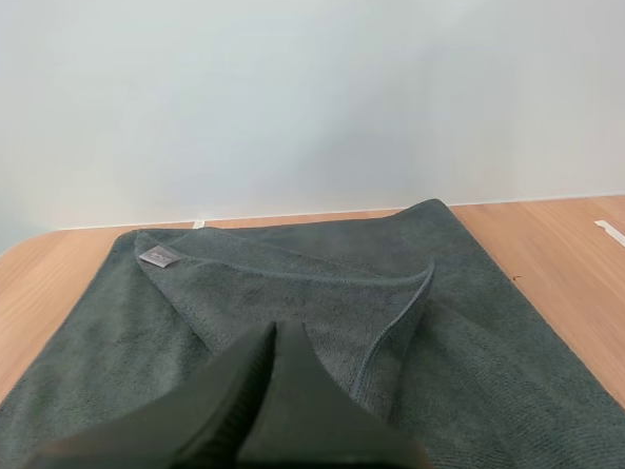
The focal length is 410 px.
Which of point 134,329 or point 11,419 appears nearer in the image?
point 11,419

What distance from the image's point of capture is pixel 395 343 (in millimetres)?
278

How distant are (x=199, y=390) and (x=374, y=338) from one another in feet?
0.79

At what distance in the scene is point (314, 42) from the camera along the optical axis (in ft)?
1.30

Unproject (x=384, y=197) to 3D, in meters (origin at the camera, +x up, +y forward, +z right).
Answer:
(0.044, 0.488, 0.086)

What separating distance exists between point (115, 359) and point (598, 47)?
523 mm

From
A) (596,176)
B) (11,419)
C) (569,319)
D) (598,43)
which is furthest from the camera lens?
(596,176)

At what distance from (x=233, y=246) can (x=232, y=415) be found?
0.36 m

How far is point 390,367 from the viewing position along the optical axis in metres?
0.27

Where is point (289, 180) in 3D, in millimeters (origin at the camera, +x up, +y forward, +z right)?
(62, 476, -27)

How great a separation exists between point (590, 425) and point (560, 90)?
0.34 meters

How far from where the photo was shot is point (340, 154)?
0.46 meters

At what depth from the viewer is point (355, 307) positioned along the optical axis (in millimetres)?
334

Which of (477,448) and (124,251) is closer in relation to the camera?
(477,448)

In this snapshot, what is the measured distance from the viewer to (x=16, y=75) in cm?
41.3

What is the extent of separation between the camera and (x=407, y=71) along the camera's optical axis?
41.1cm

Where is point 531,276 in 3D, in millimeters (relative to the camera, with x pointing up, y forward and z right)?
(-38, 360, 196)

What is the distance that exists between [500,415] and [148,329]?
26.4 centimetres

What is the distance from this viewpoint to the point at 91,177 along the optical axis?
47.4cm

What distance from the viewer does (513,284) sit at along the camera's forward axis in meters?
0.35

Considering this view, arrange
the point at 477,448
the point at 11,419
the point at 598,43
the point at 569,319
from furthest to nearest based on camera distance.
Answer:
the point at 598,43 → the point at 569,319 → the point at 11,419 → the point at 477,448

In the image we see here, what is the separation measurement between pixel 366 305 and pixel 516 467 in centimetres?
15.4
